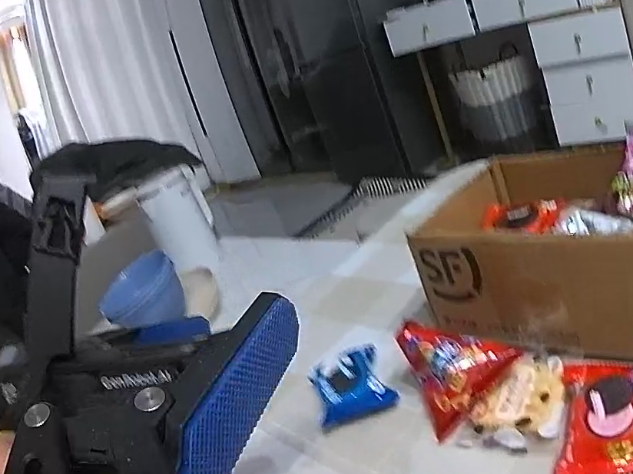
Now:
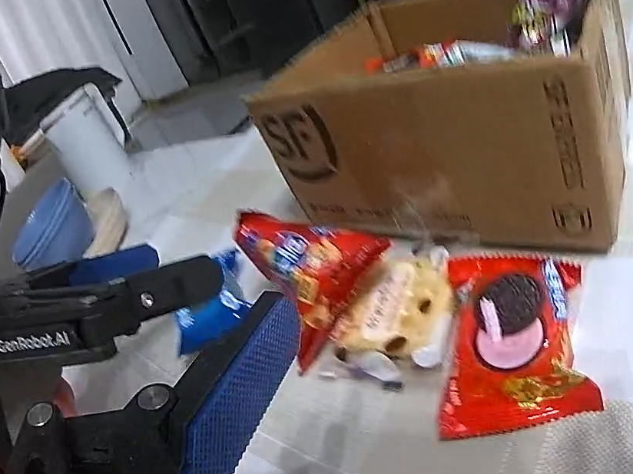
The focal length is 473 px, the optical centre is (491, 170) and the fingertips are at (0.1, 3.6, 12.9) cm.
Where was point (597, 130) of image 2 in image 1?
out of view
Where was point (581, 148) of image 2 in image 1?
out of view
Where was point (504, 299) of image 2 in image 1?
[607, 391]
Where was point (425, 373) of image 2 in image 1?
[545, 442]
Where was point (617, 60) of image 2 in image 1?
out of view
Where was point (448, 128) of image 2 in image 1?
[573, 274]
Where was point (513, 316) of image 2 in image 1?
[614, 402]
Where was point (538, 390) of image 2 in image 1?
[627, 450]
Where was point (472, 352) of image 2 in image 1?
[584, 425]
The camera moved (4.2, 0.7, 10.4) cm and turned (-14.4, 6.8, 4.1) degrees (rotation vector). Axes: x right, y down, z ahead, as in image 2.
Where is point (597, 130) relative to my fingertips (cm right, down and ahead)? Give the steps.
Same point in image 1: out of view, so can't triangulate
Depth ≈ 20.3 cm
Right of the camera = (x − centre x) × depth / focal length = (597 − 491) × 20.3 / 473 = 4.5 cm
Down from the camera = (y − centre y) × depth / focal length = (130 − 170) × 20.3 / 473 = -1.7 cm
From the fingertips = (right, down, depth) − fingertips = (4.5, -1.7, 20.3) − (0.1, 3.6, 12.9) = (4.4, -5.3, 7.4) cm
Between the fingers? no
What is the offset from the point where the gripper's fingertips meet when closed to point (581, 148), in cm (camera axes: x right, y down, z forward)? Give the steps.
Same point in image 1: out of view, so can't triangulate
Depth ≈ 21.0 cm
Right of the camera = (x − centre x) × depth / focal length = (581 − 491) × 21.0 / 473 = 4.0 cm
Down from the camera = (y − centre y) × depth / focal length = (148 − 170) × 21.0 / 473 = -1.0 cm
From the fingertips = (right, down, depth) − fingertips = (4.0, -1.0, 21.0) − (0.1, 3.6, 12.9) = (3.9, -4.6, 8.1) cm
Between the fingers? no
